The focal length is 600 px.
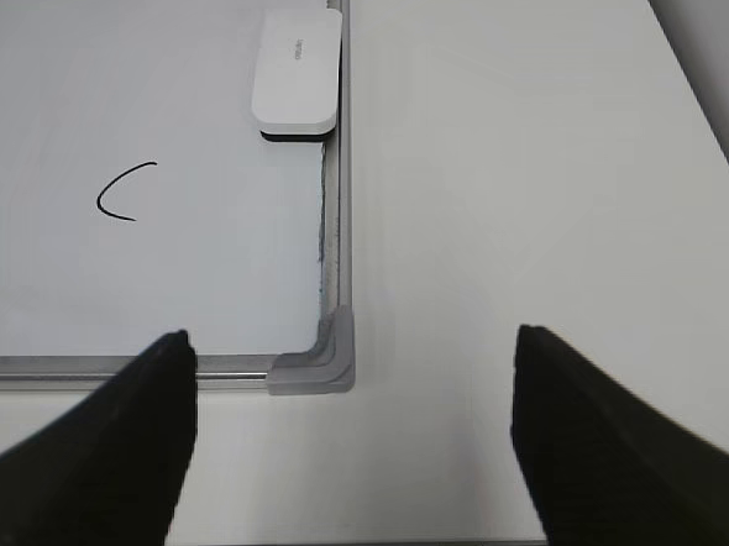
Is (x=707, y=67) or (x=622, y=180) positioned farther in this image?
(x=707, y=67)

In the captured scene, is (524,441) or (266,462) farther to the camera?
(266,462)

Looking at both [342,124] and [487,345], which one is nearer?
[487,345]

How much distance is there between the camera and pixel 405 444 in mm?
335

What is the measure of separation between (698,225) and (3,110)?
516 mm

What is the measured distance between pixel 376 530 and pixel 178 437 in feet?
0.752

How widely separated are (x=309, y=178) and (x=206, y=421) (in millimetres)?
177

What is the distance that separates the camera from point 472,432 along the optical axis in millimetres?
338

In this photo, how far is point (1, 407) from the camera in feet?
1.128

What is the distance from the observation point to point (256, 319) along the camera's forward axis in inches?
14.32

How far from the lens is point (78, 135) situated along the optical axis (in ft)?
1.472

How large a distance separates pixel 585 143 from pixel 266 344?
0.282 m

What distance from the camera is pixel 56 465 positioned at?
0.076 meters

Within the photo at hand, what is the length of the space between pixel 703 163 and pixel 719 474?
43.9 cm

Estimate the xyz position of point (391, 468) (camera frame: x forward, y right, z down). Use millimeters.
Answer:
(328, 14, 104)

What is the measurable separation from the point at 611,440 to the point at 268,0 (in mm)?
547

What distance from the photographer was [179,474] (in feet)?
0.367

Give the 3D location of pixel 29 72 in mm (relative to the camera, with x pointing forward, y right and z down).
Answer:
(487, -273, -163)

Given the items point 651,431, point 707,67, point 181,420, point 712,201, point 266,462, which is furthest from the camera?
point 707,67

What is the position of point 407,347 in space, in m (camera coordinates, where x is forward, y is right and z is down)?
(0.366, 0.025, 0.045)

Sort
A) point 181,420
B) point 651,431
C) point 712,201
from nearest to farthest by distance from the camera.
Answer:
point 651,431
point 181,420
point 712,201

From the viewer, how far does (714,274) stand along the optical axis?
15.52 inches

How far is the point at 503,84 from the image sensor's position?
0.493m
